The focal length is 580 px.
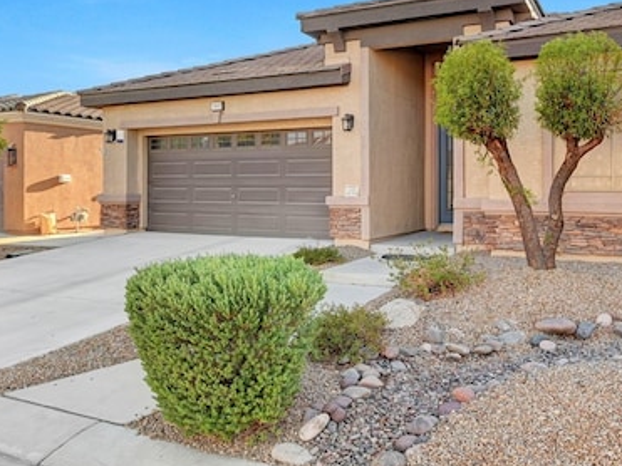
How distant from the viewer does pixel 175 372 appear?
12.6 feet

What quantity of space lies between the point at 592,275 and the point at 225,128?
28.4 ft

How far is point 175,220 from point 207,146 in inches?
77.2

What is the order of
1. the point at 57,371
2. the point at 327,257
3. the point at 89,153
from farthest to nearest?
1. the point at 89,153
2. the point at 327,257
3. the point at 57,371

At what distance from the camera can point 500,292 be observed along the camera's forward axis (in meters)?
6.82

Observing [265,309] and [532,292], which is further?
[532,292]

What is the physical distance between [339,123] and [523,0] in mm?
4119

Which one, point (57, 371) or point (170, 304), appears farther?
point (57, 371)

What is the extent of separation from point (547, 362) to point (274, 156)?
8.66 meters

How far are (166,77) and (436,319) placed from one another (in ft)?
34.0

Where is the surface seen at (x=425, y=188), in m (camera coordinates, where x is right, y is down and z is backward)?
(2.57, -1.00, -12.79)

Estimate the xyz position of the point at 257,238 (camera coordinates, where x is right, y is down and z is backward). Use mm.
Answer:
(-1095, 102, -12699)

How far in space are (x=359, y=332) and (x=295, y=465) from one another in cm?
191

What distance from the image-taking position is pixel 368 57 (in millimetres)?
11018

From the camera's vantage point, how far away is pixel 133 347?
6266mm

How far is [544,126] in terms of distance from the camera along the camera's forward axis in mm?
7248

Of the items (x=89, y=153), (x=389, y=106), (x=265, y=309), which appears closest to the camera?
(x=265, y=309)

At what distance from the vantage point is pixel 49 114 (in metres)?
17.1

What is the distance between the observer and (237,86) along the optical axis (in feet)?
40.7

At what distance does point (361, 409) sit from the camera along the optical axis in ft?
13.9

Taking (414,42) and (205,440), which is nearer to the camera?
(205,440)

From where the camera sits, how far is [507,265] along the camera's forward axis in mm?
8221

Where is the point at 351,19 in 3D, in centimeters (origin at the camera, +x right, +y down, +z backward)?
(79, -416, -1101)
